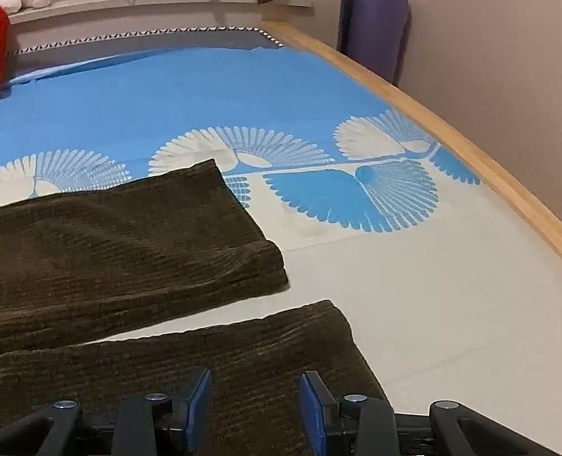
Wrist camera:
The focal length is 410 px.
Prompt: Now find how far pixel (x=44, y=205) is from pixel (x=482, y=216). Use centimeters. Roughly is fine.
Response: 58

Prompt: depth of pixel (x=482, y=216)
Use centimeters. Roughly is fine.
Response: 55

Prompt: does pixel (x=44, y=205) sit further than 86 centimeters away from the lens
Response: No.

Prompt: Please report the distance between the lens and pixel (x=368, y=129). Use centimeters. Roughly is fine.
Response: 73

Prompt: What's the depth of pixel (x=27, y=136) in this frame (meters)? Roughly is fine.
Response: 0.63

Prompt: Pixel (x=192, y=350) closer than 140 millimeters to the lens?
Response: No.

